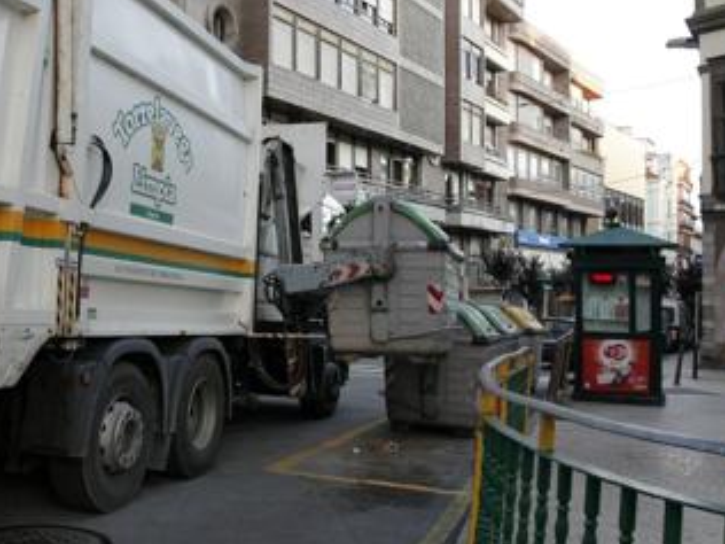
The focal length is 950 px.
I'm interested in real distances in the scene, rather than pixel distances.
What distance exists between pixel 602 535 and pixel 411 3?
36916 millimetres

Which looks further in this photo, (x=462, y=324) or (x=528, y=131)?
(x=528, y=131)

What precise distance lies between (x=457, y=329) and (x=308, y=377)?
1846 millimetres

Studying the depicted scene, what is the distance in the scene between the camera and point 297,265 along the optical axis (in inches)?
411

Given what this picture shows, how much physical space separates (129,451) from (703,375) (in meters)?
20.1

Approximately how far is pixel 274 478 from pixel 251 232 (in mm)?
2465

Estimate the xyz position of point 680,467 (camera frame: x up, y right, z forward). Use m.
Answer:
(-1.80, 2.90, 9.18)

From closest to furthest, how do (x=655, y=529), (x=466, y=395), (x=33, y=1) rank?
(x=33, y=1), (x=655, y=529), (x=466, y=395)

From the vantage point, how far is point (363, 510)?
23.8ft

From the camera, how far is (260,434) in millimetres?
10707

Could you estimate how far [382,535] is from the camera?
6569mm

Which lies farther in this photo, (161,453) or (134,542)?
(161,453)

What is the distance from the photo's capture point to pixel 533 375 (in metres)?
10.1

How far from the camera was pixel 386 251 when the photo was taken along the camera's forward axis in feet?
34.1

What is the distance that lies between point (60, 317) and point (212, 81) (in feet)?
11.0

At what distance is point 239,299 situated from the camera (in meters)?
9.19

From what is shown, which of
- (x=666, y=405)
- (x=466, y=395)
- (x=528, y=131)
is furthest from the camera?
(x=528, y=131)

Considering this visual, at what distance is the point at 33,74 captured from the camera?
5.36 metres

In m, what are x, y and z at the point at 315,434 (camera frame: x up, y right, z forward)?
(-1.86, -0.55, 10.93)

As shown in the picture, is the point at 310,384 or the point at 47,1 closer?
the point at 47,1

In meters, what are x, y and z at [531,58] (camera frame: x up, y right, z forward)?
(13.53, 10.56, 61.52)

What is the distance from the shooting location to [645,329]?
598 inches

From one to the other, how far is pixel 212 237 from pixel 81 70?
9.21 ft
